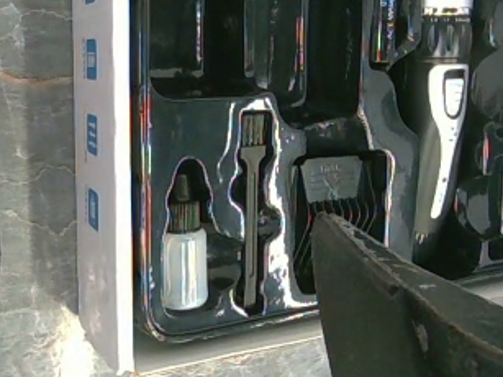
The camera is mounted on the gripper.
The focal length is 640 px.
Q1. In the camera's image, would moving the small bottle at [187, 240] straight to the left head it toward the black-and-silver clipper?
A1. no

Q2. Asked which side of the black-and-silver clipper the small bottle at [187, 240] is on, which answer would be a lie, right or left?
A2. right

